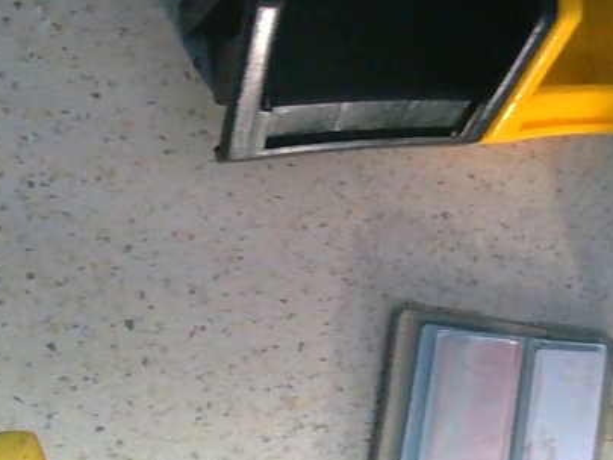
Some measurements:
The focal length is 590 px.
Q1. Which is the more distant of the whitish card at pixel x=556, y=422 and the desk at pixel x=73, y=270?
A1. the whitish card

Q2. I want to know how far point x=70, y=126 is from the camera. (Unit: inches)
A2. I'd estimate 8.5 in.

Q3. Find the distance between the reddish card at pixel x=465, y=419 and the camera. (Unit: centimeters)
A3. 27.9 cm, roughly.

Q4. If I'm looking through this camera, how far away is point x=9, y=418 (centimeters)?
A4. That's 20.7 cm.

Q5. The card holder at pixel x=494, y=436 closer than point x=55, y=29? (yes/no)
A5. No

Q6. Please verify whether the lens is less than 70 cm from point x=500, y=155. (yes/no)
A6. Yes

